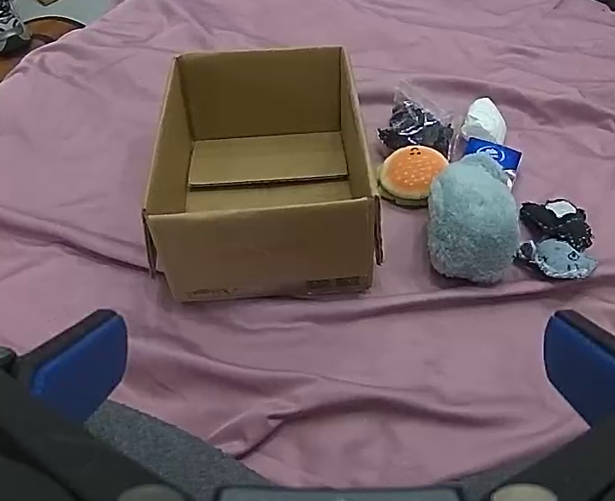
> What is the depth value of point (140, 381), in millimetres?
I'd say 432 mm.
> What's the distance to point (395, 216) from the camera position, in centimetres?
Depth: 52.1 cm.
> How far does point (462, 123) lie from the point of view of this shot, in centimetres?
Depth: 58.8 cm.
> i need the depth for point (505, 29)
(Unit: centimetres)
The depth is 70.5 cm.
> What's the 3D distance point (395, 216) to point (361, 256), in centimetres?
The distance is about 10.2 cm.
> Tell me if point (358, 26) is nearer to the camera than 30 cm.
No.
